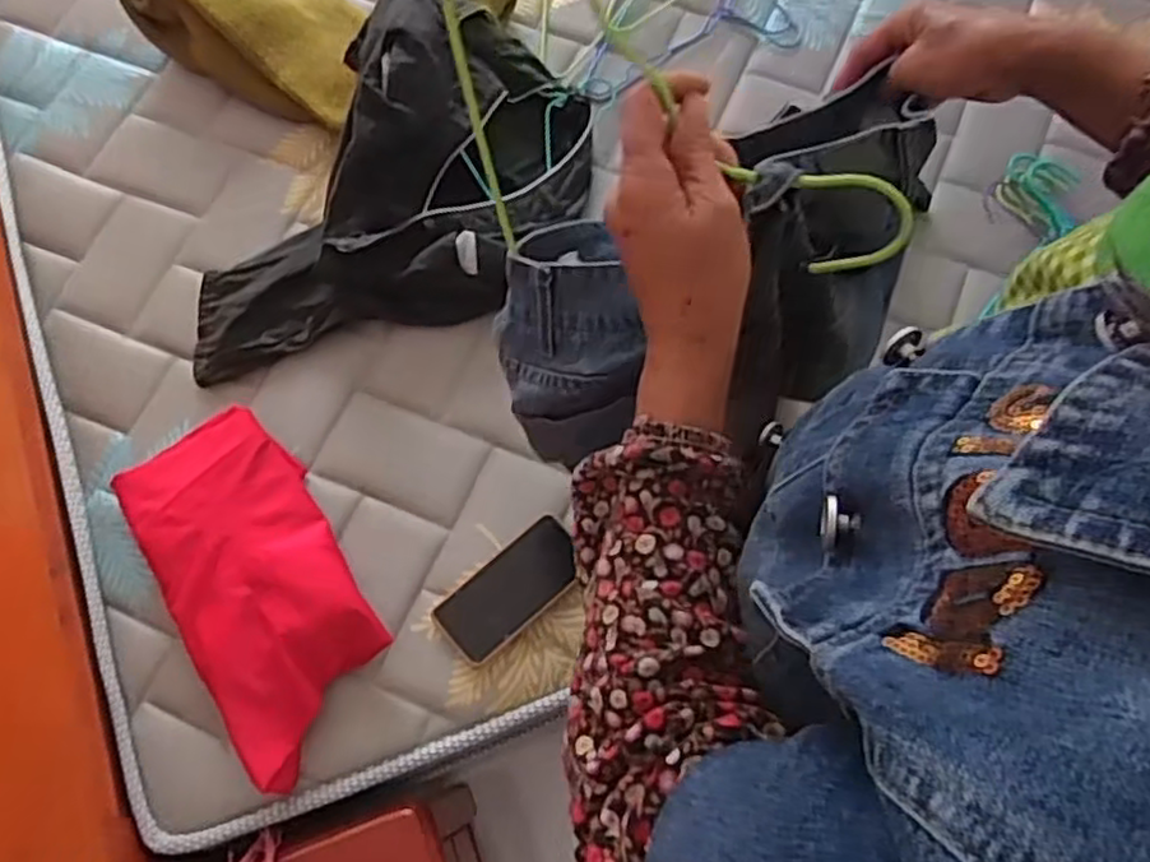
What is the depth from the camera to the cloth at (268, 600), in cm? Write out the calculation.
Edges: (128, 468), (290, 794)
Physical size parallel to the image plane ≈ 35.9 cm
Apparent size = sqrt((290 - 128)^2 + (794 - 468)^2) = 364 px
Focal length ≈ 860 px
Depth = focal length * physical size / apparent size = 860 * 35.9 / 364 = 84.8 cm
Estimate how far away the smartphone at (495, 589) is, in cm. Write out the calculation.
Edges: (449, 641), (571, 538)
Physical size parallel to the image plane ≈ 16.0 cm
Apparent size = sqrt((571 - 449)^2 + (641 - 538)^2) = 160 px
Depth = focal length * physical size / apparent size = 860 * 16.0 / 160 = 86.0 cm
